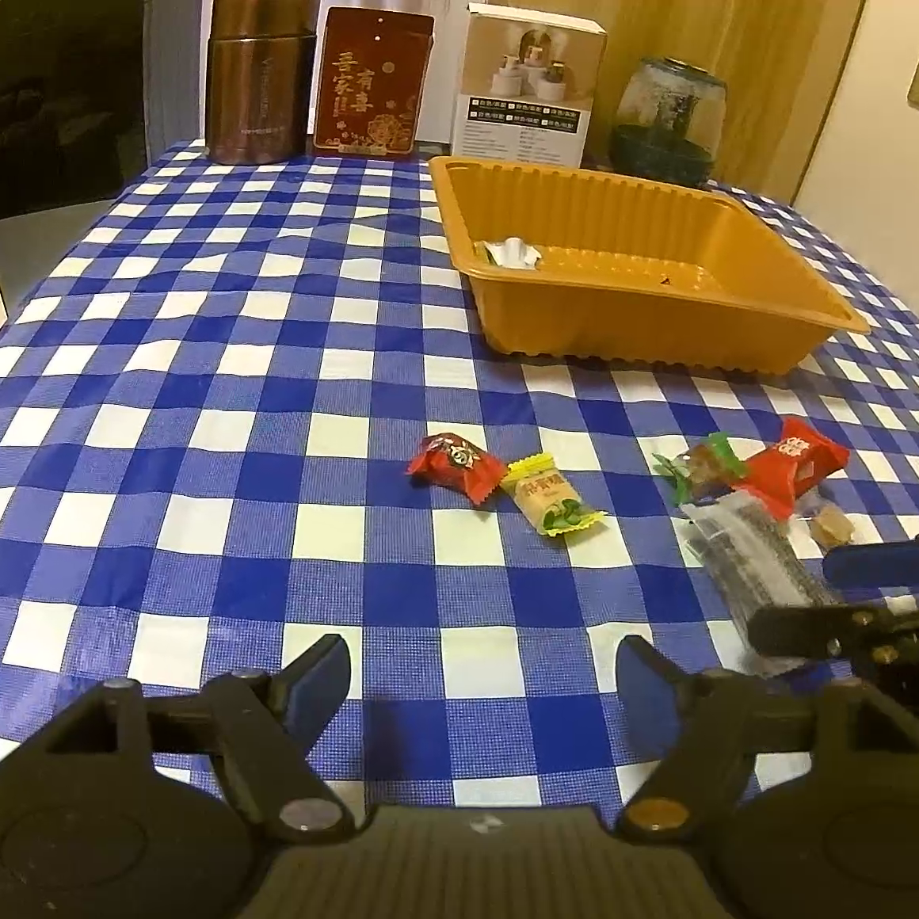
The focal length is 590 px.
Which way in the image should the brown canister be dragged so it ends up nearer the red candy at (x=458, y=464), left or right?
right

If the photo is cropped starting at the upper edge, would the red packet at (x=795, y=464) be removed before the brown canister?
no

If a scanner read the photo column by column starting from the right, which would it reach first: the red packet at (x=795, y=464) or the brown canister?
the red packet

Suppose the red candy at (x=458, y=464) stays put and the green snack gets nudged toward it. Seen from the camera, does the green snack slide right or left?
left

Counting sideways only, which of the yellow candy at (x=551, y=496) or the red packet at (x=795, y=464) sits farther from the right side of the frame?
the yellow candy

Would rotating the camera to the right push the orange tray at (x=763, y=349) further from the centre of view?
no

